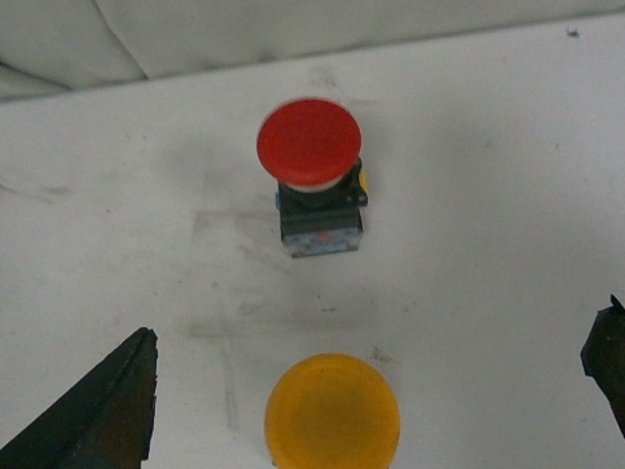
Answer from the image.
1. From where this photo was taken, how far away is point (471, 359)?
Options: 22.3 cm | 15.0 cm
22.3 cm
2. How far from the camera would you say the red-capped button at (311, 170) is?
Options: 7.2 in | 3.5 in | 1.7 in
7.2 in
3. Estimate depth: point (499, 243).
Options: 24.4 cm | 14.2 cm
24.4 cm
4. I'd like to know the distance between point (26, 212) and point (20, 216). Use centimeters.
0.3 cm.
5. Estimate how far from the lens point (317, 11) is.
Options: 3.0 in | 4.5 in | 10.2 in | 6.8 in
10.2 in
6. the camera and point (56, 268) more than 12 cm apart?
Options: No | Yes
Yes
